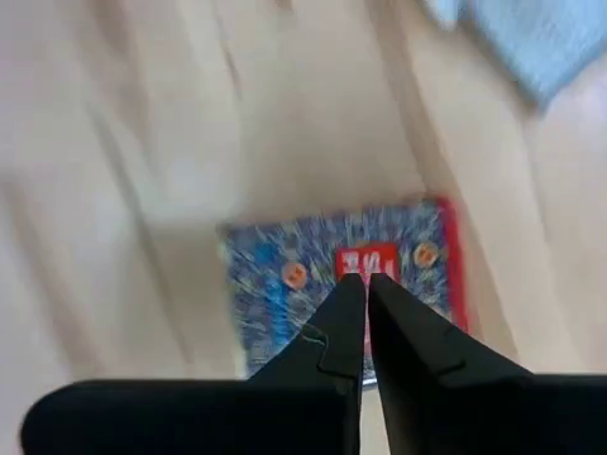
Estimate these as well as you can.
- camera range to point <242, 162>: 17.0 centimetres
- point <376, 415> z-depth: 18.7 centimetres
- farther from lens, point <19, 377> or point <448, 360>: point <19, 377>
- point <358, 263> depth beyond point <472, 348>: 11.4 centimetres
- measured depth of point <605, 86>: 18.6 centimetres
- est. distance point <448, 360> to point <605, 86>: 19.8 centimetres
